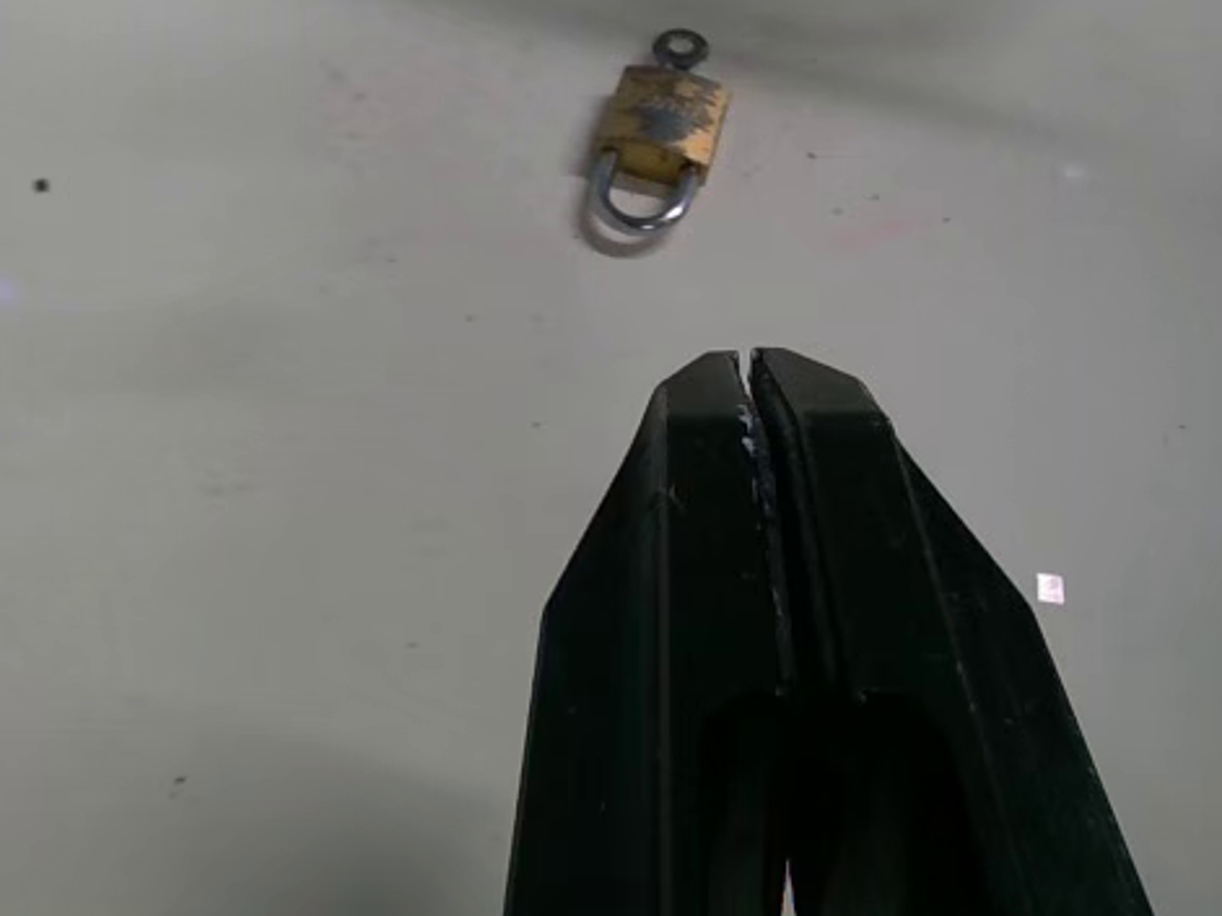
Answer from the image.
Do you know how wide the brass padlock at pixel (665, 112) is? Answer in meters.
0.024 m
